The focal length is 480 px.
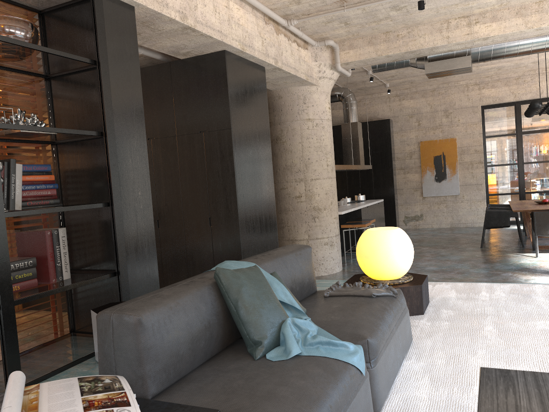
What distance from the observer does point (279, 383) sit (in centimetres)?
168

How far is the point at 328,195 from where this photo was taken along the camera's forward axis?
7.69 m

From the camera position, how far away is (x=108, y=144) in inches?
135

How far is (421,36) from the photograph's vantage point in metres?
6.89

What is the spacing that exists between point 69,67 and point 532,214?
24.5 feet

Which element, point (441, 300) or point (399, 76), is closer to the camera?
point (441, 300)

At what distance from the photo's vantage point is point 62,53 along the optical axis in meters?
3.16

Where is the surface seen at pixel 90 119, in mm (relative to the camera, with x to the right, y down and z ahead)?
(-1381, -651, 3577)

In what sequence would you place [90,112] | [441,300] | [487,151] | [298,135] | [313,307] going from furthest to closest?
[487,151]
[298,135]
[441,300]
[90,112]
[313,307]

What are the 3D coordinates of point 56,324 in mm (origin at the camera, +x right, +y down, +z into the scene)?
(-1687, 919, 3681)

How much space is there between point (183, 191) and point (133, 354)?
395 cm

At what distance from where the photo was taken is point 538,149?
11.9m

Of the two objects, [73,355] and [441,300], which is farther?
[441,300]

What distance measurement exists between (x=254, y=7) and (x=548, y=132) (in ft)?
31.0

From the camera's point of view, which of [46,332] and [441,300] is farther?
[441,300]

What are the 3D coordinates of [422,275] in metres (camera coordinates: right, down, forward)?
(1.23, 0.57, 3.93)

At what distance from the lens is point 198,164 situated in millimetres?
5388

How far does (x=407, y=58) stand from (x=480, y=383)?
654 centimetres

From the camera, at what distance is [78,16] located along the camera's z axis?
11.7 feet

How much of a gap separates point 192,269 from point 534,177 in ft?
32.9

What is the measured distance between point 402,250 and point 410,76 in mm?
8531

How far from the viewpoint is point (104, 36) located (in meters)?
3.45

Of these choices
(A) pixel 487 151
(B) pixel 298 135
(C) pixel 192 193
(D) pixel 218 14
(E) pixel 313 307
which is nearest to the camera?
(E) pixel 313 307
